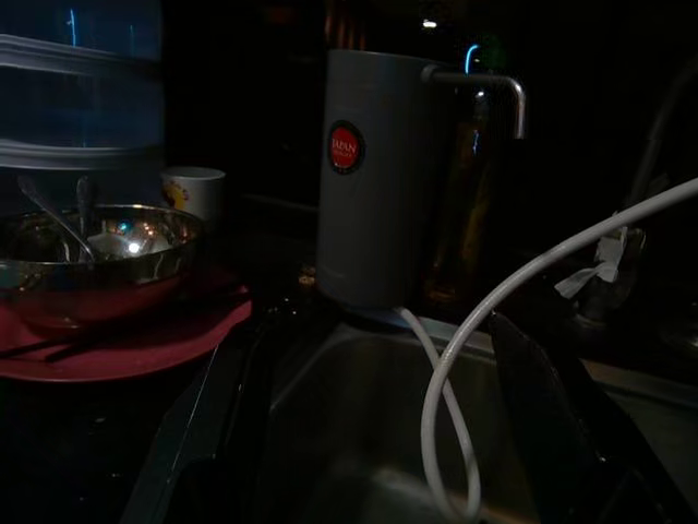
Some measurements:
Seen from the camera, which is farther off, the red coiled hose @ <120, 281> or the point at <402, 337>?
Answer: can't see any red coiled hose
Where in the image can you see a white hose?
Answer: <464, 332>
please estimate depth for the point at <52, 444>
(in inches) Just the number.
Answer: 9.6
